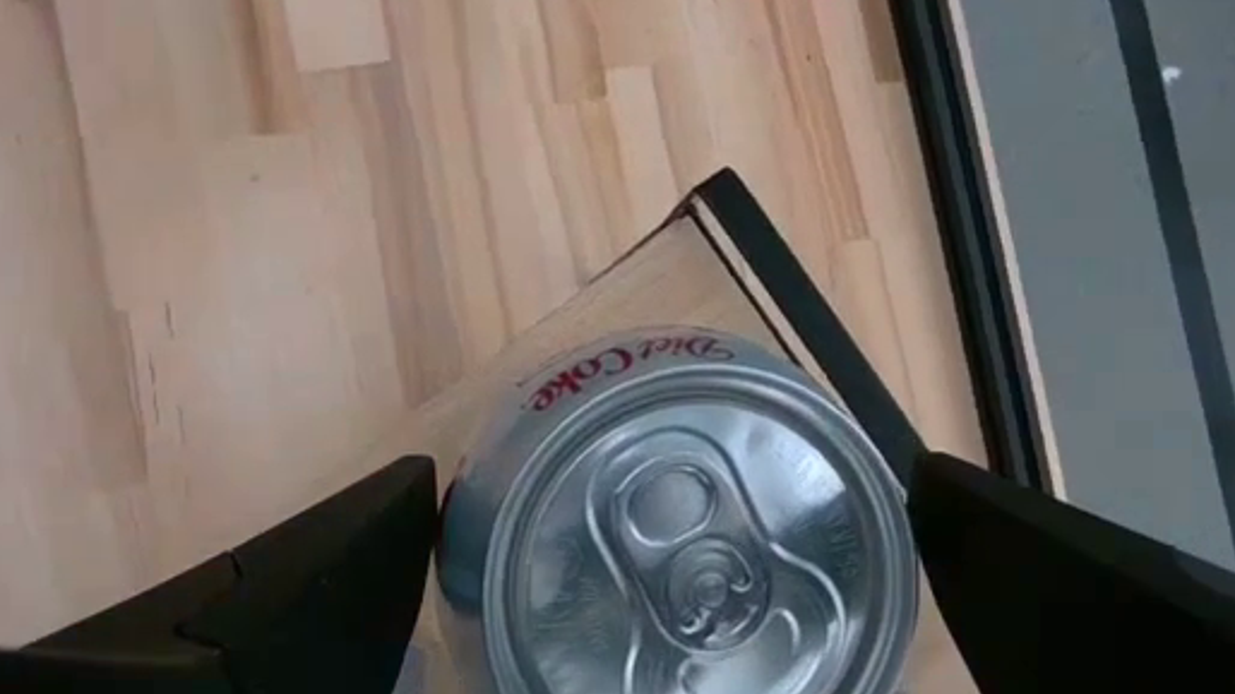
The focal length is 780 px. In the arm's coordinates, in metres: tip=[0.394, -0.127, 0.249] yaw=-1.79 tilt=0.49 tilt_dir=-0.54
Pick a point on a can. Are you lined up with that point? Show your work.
Can: at (676, 560)
Where the gripper would land: (683, 481)
Gap right in the image: about -0.006 m
Gap up in the image: about -0.007 m
Image right, in the arm's axes = (cos(yaw), sin(yaw)) = (cos(-1.79), sin(-1.79)) = (-0.217, -0.976)
Image up, in the arm's axes = (-sin(yaw), cos(yaw)) = (0.976, -0.217)
Move = gap right * image right + gap up * image up = -0.006 * (-0.217, -0.976) + (-0.007) * (0.976, -0.217) = (-0.006, 0.007) m
New position = tip + move = (0.394, -0.127) + (-0.006, 0.007) = (0.388, -0.120) m
Length of the move = sqrt((-0.006)^2 + 0.007^2) = 0.009 m
Lined up (within 0.02 m)? 0.009 < 0.02, so yes
